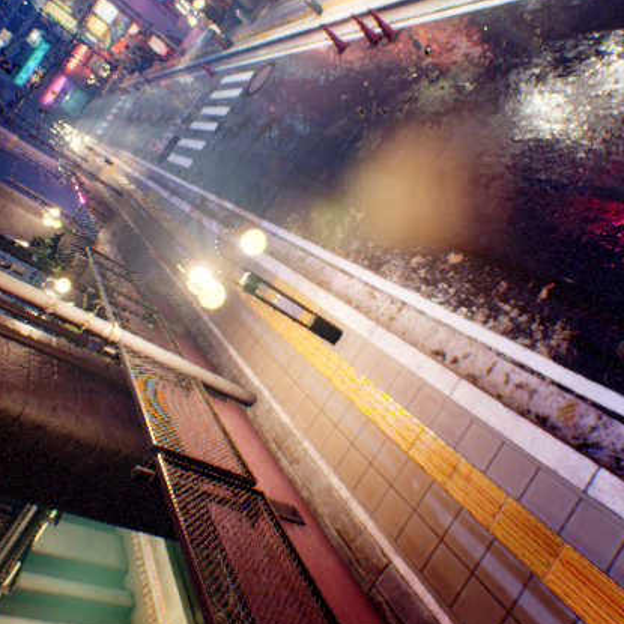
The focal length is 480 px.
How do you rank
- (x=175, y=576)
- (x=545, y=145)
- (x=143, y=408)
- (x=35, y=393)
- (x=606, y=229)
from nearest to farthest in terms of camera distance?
(x=143, y=408) → (x=606, y=229) → (x=545, y=145) → (x=35, y=393) → (x=175, y=576)

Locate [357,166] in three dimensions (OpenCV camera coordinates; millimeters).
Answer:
(795, -2656, 8482)

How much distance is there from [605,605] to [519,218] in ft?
11.9

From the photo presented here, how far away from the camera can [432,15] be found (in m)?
8.99

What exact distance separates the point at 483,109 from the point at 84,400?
24.9 ft

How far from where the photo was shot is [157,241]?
13752 mm

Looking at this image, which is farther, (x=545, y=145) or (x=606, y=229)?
(x=545, y=145)

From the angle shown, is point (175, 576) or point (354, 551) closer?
point (354, 551)

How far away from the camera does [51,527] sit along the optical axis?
677 inches

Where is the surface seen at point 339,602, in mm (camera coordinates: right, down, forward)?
(195, 2339, 4351)

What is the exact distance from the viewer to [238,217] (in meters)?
11.0

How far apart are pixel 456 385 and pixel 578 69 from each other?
14.1 feet

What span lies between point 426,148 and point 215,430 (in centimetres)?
513

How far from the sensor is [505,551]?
4199 millimetres

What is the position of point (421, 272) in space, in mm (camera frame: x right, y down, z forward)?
(1393, -541, 6328)

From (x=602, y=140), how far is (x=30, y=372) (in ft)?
27.4

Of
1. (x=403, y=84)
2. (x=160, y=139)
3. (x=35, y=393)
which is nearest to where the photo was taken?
(x=35, y=393)

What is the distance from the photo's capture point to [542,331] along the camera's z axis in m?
4.93

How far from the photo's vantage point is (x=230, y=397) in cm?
693

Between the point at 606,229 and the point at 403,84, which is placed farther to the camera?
the point at 403,84

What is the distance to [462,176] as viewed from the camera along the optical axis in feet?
21.5

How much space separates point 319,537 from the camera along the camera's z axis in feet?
17.0

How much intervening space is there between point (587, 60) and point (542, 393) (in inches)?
168
